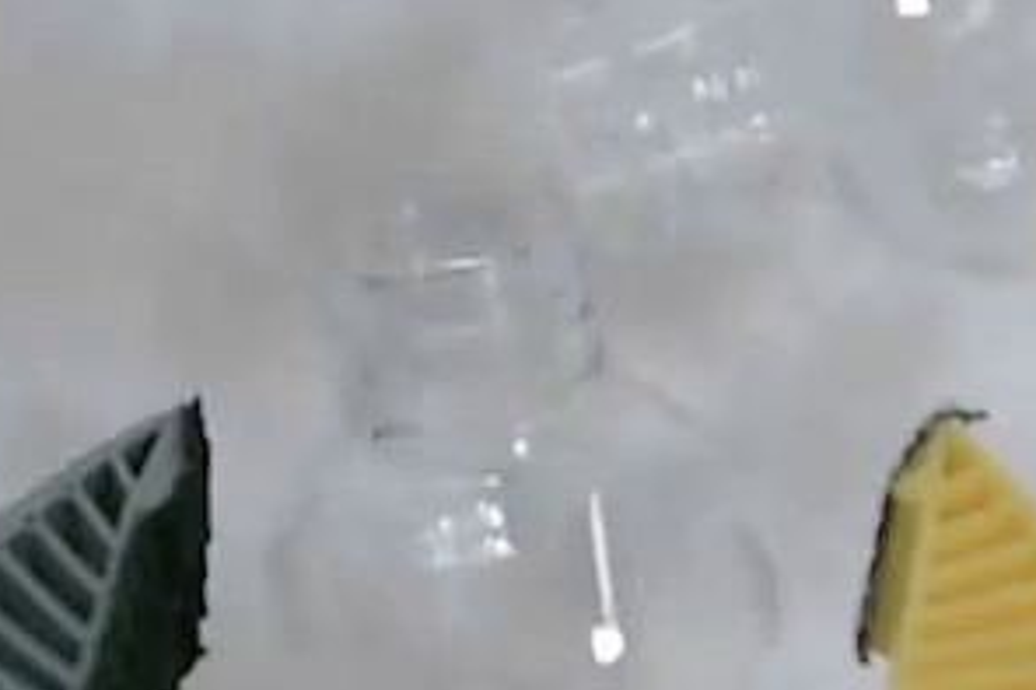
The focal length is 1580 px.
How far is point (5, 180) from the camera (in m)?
0.137
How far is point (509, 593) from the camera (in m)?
0.143
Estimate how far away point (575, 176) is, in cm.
13.4
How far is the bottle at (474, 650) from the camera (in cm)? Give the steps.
Physical span ≈ 4.5 cm
Opposite edges: (297, 683), (772, 597)
Span in pixels = √((772 - 297)² + (683 - 597)²) = 483 px
Distance from the camera = focal length × physical span / span in pixels = 1580 × 4.5 / 483 = 14.7 cm
